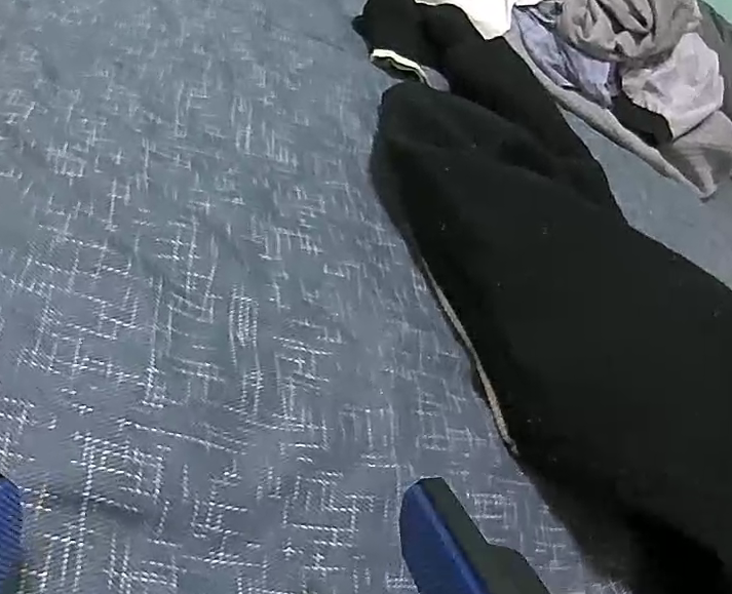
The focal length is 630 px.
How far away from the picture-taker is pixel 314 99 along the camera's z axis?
1.200 ft

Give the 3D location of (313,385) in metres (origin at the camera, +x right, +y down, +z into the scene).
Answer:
(-0.018, 0.031, 0.218)

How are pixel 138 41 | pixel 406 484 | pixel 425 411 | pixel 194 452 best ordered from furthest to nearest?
pixel 138 41, pixel 425 411, pixel 406 484, pixel 194 452

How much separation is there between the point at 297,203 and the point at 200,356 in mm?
106

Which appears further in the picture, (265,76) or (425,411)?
(265,76)

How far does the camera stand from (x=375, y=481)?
0.681ft

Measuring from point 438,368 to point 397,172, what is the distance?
0.111 m

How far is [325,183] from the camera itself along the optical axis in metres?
0.308

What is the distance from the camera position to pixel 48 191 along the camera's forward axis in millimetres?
211

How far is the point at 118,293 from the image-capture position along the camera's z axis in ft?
0.652

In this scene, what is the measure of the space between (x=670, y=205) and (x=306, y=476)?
596 mm

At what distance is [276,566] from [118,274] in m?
0.110

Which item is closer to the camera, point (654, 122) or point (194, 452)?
point (194, 452)

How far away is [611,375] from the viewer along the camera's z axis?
25.2cm

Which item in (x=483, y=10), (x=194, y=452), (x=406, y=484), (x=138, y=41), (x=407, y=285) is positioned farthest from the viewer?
(x=483, y=10)

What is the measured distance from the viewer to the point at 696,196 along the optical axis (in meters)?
0.753

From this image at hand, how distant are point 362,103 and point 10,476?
12.60 inches

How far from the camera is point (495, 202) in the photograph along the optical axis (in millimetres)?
294

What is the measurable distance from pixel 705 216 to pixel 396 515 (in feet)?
2.241

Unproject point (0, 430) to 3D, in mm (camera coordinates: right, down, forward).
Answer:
(-98, 37, 148)

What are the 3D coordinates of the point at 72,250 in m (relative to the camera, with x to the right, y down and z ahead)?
(-0.100, -0.016, 0.199)

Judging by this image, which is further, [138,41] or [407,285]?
[138,41]

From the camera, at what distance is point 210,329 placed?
210 mm
